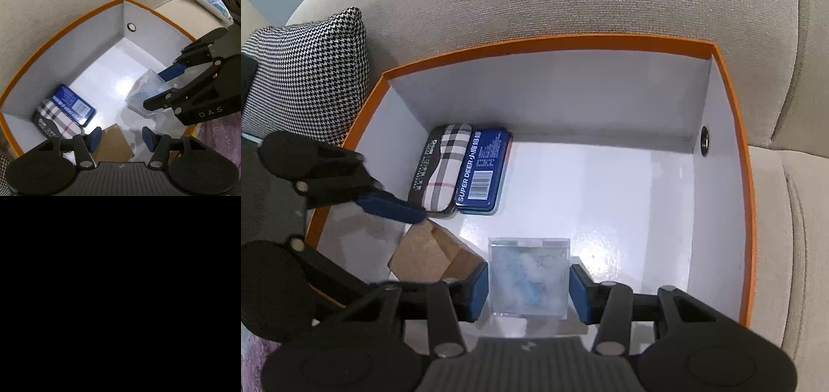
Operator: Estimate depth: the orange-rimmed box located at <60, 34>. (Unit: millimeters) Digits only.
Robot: 134
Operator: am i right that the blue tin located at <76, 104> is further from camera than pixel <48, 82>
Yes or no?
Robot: Yes.
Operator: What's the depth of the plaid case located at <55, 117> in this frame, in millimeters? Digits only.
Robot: 188
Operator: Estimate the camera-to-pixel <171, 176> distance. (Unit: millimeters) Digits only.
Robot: 46
